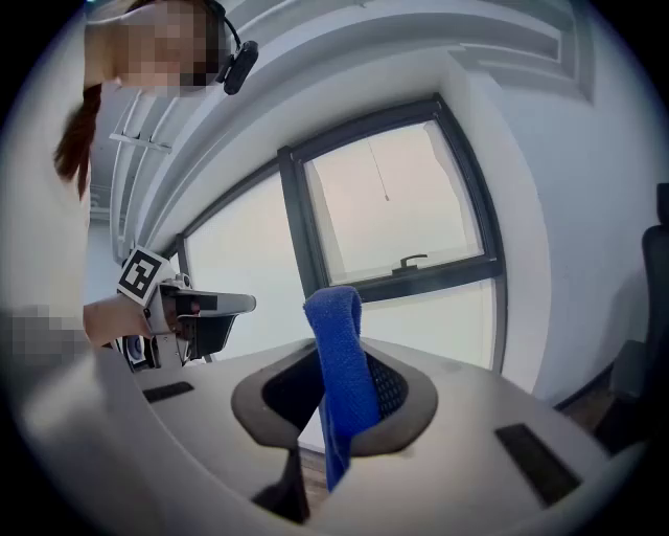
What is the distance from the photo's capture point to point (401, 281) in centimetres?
65.2

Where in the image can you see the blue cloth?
[340, 366]

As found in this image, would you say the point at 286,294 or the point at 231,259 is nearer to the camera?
the point at 286,294

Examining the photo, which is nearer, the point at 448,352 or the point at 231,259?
the point at 448,352

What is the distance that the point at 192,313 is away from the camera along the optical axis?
172 mm

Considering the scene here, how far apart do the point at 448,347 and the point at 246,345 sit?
1408 mm

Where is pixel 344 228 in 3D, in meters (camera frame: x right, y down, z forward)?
(0.042, -0.182, 0.800)

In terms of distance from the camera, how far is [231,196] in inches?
38.13

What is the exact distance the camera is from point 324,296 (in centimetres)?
9.3

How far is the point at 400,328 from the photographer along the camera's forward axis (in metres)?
0.731

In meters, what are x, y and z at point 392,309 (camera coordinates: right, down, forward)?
(0.277, 0.223, 0.738)

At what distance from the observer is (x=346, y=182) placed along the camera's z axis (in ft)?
2.540

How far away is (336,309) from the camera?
0.274 feet

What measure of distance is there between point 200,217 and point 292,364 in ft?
5.443

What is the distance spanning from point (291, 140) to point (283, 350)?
100.8 cm

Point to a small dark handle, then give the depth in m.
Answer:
(405, 263), 0.688 m

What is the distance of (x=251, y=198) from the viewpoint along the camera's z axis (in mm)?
952

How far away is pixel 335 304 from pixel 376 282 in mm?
644
